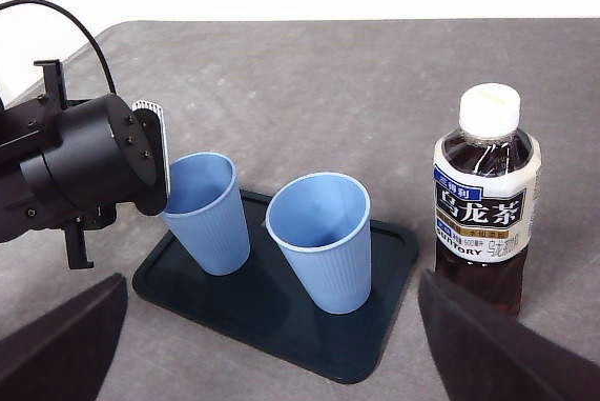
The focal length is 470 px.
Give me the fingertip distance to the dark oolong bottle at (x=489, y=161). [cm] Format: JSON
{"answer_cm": 19.5}
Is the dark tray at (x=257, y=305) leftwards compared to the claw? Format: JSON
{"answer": true}
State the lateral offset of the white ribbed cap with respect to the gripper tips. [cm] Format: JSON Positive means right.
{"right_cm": 12.1}
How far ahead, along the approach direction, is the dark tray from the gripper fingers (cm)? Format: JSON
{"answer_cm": 26.4}
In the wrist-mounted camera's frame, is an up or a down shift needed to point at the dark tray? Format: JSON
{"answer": "down"}
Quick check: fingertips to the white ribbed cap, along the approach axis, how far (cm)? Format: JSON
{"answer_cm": 15.5}
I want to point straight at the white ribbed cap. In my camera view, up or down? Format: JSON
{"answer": "up"}
